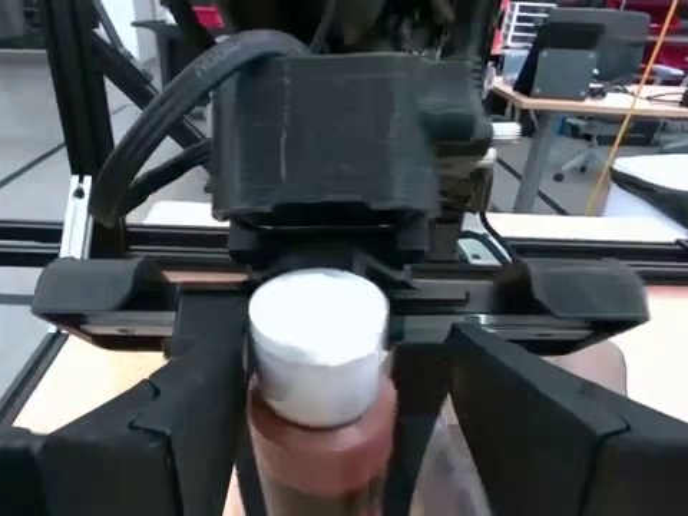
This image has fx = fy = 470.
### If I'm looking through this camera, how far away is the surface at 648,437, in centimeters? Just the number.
6.1

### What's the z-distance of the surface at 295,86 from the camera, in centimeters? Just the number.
9.8

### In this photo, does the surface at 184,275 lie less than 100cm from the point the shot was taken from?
yes

